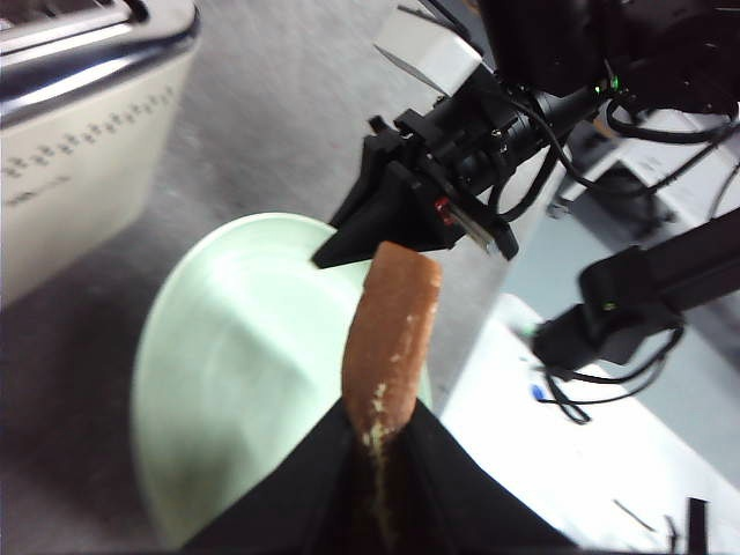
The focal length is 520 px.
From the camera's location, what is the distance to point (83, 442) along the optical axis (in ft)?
1.03

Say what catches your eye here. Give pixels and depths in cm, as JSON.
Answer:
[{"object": "toaster", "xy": [69, 150], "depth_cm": 24.8}]

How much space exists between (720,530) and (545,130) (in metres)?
0.52

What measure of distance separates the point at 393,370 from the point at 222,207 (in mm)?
402

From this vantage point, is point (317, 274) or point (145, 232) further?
point (145, 232)

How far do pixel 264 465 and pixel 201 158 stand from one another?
316 mm

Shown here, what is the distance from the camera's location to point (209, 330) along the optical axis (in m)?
0.27

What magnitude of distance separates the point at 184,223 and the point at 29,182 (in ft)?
0.64

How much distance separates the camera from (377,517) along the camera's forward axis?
90mm

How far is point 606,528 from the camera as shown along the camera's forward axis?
1.602 ft

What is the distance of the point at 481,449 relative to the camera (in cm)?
46.6

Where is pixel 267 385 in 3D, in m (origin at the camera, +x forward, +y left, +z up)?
(0.287, 0.061, -0.059)

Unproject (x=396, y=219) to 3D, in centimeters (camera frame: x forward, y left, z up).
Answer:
(32.7, -1.1, 3.7)

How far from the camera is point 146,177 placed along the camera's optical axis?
13.78 inches

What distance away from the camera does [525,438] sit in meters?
0.50

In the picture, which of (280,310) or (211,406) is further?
(280,310)

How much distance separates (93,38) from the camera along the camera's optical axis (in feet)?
0.78
